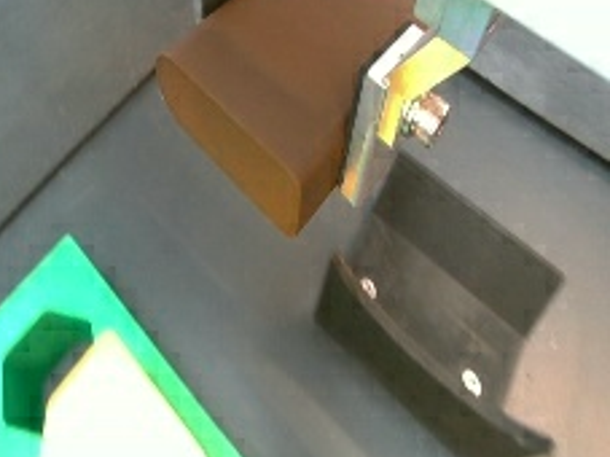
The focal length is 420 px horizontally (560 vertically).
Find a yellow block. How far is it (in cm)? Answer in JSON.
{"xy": [114, 450], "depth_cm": 16.3}
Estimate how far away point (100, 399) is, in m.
0.171
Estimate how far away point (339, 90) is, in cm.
13.3
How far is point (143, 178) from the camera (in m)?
0.333
